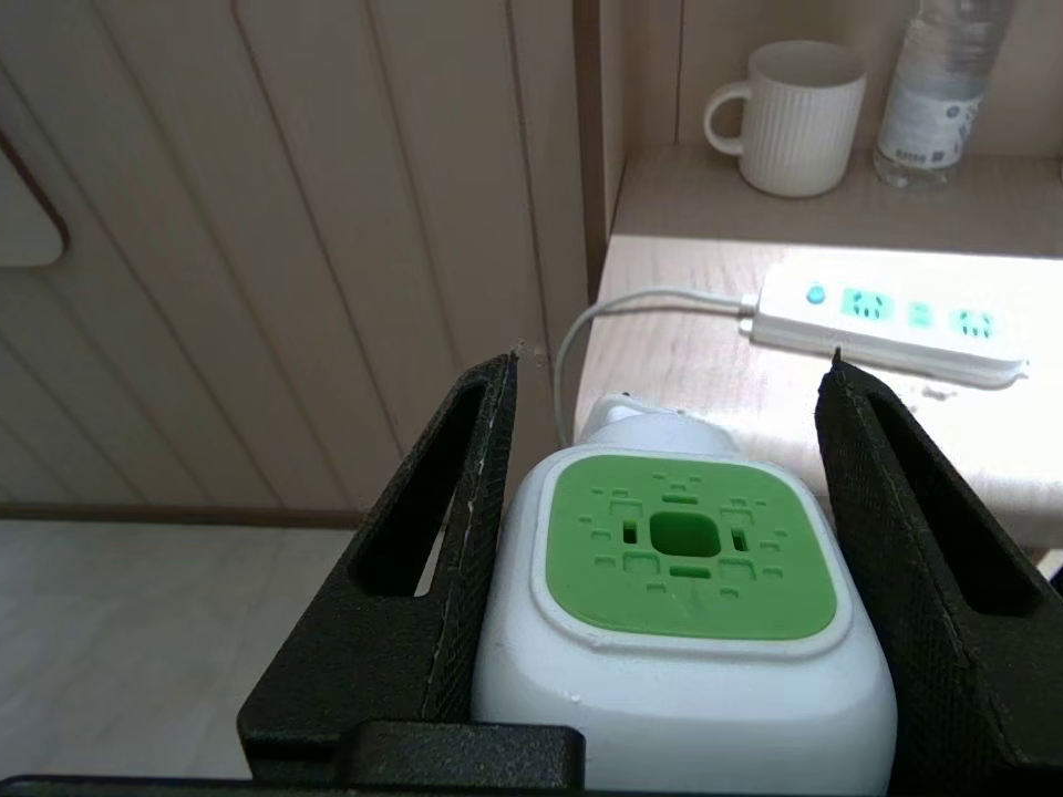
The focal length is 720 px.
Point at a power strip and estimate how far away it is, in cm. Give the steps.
Position in the image: (939, 335)
Opposite edges: (759, 296), (1019, 347)
Apparent size = √((1019 - 759)² + (347 - 296)²) = 265 px
Actual size ≈ 15.8 cm
Distance = focal length · actual size / apparent size = 720 · 15.8 / 265 = 42.9 cm
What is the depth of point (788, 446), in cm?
42.5
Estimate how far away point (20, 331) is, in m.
0.936
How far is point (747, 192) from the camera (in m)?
0.598
